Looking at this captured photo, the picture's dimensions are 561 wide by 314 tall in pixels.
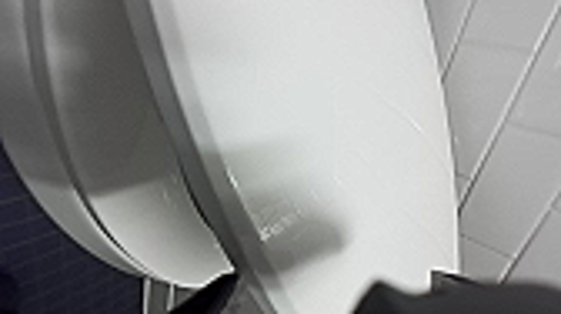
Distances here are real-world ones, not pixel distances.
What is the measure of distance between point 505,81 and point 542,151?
80 mm

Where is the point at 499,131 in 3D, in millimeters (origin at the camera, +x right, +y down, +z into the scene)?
(242, -36, 324)

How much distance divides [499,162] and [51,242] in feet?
2.639

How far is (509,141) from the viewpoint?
1.040 feet

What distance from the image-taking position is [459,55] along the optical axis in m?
0.331

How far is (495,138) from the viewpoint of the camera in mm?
325

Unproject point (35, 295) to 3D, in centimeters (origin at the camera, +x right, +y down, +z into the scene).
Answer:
(-52.6, 28.4, 64.8)

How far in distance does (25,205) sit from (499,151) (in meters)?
0.770

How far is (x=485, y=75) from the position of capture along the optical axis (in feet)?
1.054

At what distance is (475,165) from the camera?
1.126 ft

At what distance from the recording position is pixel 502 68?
31.2 centimetres

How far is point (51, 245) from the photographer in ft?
2.096

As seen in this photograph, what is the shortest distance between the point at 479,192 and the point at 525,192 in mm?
44

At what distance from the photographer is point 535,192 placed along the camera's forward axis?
0.304 m

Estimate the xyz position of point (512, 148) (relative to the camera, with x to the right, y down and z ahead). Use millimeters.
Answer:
(250, -18, 315)

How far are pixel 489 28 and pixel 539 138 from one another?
4.89 inches

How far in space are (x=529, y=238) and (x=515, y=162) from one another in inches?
3.30

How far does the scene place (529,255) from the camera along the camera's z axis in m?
0.326
